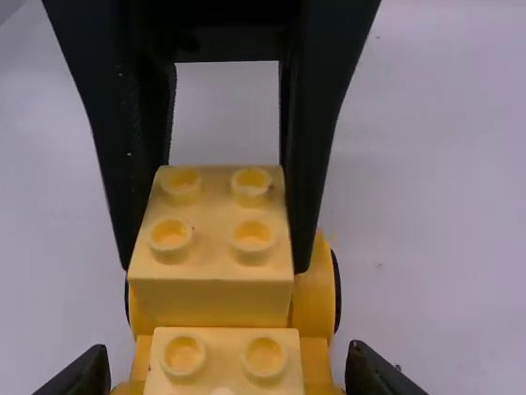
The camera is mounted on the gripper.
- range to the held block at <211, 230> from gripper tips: 39 mm.
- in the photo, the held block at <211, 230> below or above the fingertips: Above.
